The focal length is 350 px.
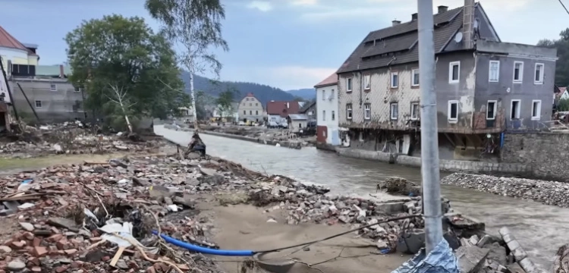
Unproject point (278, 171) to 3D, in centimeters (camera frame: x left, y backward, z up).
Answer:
(36, -2242, -220)

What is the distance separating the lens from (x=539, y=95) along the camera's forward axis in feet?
76.0

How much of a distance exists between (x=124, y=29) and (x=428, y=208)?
40148mm

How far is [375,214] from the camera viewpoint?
8188 mm

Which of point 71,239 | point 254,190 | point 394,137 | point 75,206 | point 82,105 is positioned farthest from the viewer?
point 82,105

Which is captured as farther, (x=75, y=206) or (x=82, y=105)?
(x=82, y=105)

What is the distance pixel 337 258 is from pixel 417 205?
3335 mm

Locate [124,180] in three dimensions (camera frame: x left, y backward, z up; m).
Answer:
(4.53, -9.98, -1.24)

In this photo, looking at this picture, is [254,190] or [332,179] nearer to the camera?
[254,190]

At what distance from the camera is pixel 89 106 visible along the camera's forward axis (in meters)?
39.0

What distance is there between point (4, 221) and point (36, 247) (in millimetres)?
1651

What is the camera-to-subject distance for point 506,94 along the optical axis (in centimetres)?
2208

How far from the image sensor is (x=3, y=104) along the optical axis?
73.9ft

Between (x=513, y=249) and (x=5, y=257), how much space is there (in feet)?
26.4

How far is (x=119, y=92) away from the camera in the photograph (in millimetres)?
36125

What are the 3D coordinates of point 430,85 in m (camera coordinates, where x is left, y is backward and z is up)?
(-0.99, -2.38, 0.35)

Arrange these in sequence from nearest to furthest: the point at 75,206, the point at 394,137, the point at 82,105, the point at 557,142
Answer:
the point at 75,206 → the point at 557,142 → the point at 394,137 → the point at 82,105

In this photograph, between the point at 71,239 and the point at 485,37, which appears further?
the point at 485,37

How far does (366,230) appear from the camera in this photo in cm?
696

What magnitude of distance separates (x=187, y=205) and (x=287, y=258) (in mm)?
3443

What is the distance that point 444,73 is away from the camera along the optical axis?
74.7ft

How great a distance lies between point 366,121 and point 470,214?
1800 cm

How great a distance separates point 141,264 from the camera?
4.38 metres
